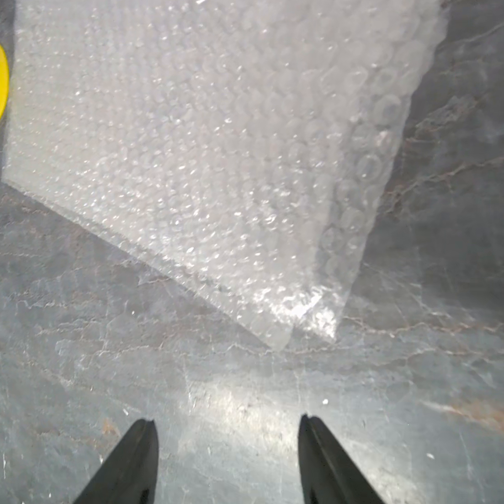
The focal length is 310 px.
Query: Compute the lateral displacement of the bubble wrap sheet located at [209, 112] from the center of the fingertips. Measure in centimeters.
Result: Left: 1.1 centimeters.
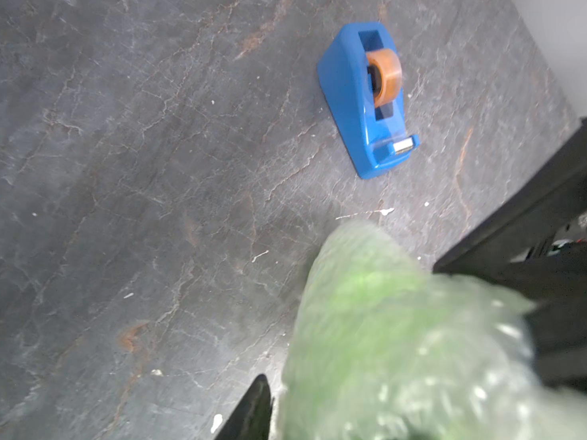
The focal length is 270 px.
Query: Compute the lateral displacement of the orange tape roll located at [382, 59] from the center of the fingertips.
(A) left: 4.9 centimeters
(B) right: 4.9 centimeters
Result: B
